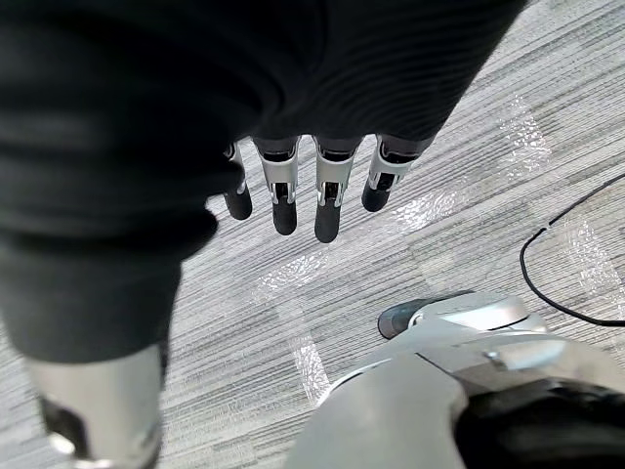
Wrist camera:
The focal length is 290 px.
Q1. Is point x=207, y=443 at less than 1000 mm from the camera?
[A] Yes
[B] No
A1. [A] Yes

Q2. Work out how far point x=320, y=175 is from the camera's viewpoint.
[A] 144 mm
[B] 562 mm
[C] 73 mm
[D] 284 mm
A2. [A] 144 mm

Q3. Using depth, how far is point x=187, y=339 from point x=207, y=443?
[A] 230 mm
[B] 358 mm
A3. [A] 230 mm

Q4. how far is it point x=33, y=401 to point x=603, y=339
[A] 1383 mm
[B] 4466 mm
[C] 2486 mm
A4. [A] 1383 mm

